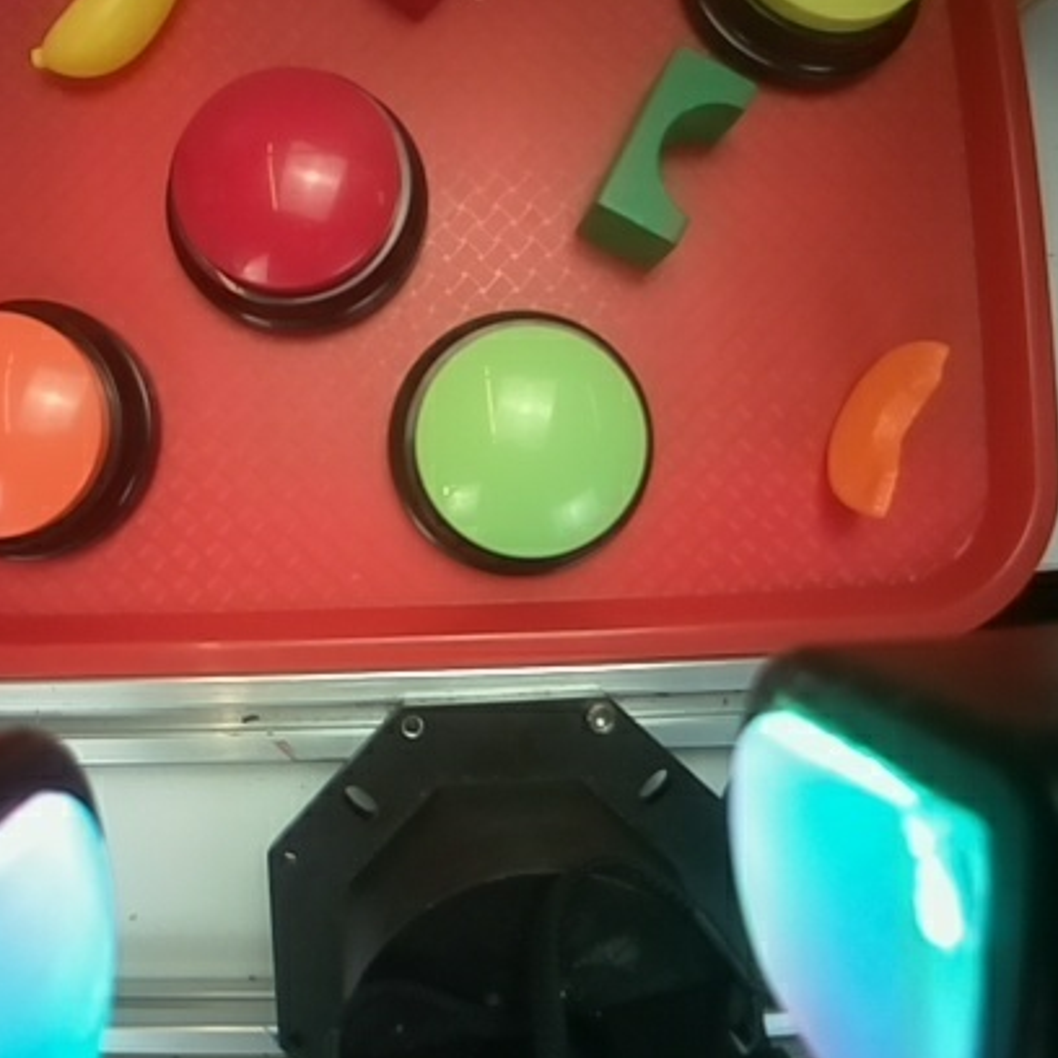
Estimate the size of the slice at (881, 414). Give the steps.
True size ≈ 5.8 cm
Edge pixels: (844, 507), (911, 344)
Size in the image = √((911 − 844)² + (507 − 344)²) = 176 px
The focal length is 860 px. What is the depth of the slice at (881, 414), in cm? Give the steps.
Distance = focal length × true size ÷ size in the image = 860 × 5.8 ÷ 176 = 28.3 cm
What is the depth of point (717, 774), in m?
0.28
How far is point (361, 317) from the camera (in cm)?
28.9
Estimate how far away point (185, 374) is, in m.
0.29
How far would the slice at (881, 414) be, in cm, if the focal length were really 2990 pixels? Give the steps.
Distance = focal length × true size ÷ size in the image = 2990 × 5.8 ÷ 176 = 98.5 cm
